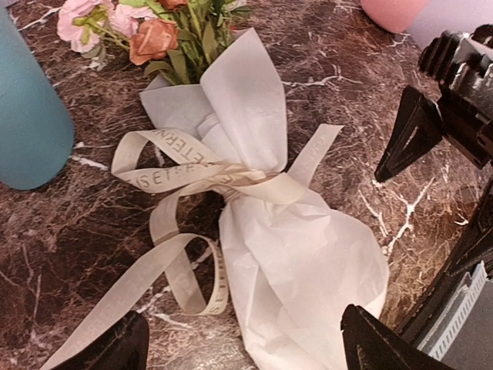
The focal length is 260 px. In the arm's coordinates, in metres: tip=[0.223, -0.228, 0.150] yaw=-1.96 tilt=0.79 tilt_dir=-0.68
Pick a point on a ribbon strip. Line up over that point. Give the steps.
Ribbon strip: at (201, 173)
Going straight down, the gripper lands at: (202, 297)
Offset right in the picture: about -0.009 m
Offset up in the picture: about 0.094 m
Picture right, in the arm's axes = (cos(yaw), sin(yaw)) = (cos(-1.96), sin(-1.96)) = (-0.379, -0.925)
Picture up, in the arm's axes = (-sin(yaw), cos(yaw)) = (0.925, -0.379)
Move = offset right * picture right + offset up * picture up = -0.009 * (-0.379, -0.925) + 0.094 * (0.925, -0.379) = (0.090, -0.027) m
New position = tip + move = (0.223, -0.228) + (0.090, -0.027) = (0.313, -0.255) m
Length of the move = sqrt(0.090^2 + (-0.027)^2) = 0.094 m
Lined up to begin with (within 0.02 m)? 0.094 >= 0.02, so no
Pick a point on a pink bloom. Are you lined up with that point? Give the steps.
Pink bloom: at (124, 19)
Going straight down, the gripper lands at: (202, 297)
Offset right in the picture: about -0.107 m
Offset up in the picture: about 0.273 m
Picture right, in the arm's axes = (cos(yaw), sin(yaw)) = (cos(-1.96), sin(-1.96)) = (-0.379, -0.925)
Picture up, in the arm's axes = (-sin(yaw), cos(yaw)) = (0.925, -0.379)
Move = offset right * picture right + offset up * picture up = -0.107 * (-0.379, -0.925) + 0.273 * (0.925, -0.379) = (0.293, -0.004) m
New position = tip + move = (0.223, -0.228) + (0.293, -0.004) = (0.516, -0.232) m
Length of the move = sqrt(0.293^2 + (-0.004)^2) = 0.293 m
Lined up (within 0.02 m)? 0.293 >= 0.02, so no
